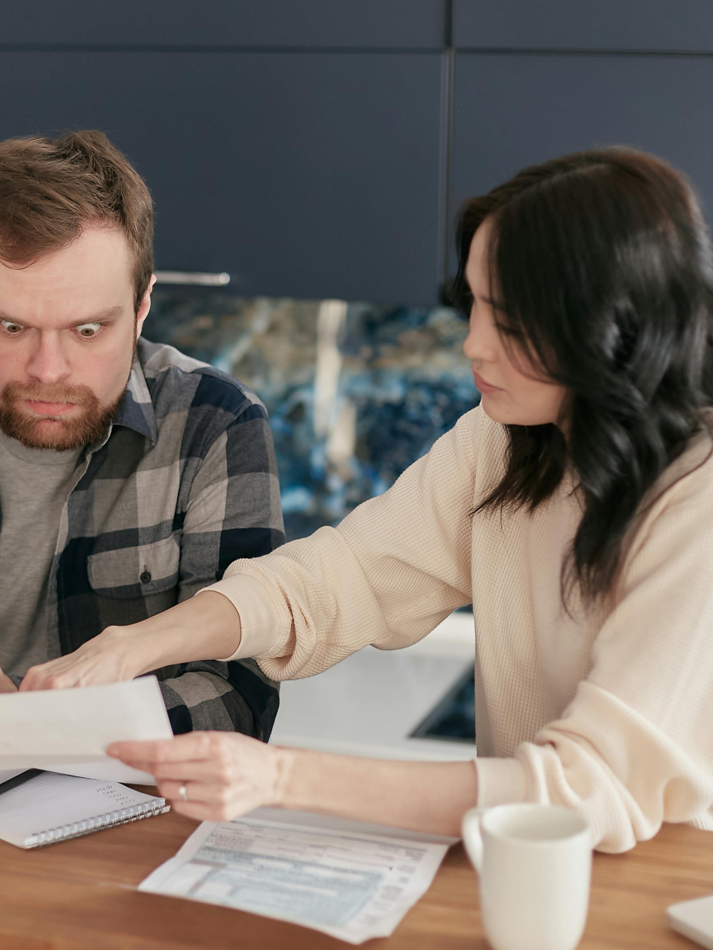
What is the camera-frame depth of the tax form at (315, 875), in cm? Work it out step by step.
Edge pixels: (139, 889), (451, 841)
Physical size parallel to the image plane ≈ 26.9 cm
Size in pixels = √((451 - 139)² + (889 - 841)²) = 316 px
Focal length ≈ 1230 px
Depth = focal length × physical size / size in pixels = 1230 × 26.9 / 316 = 104.7 cm
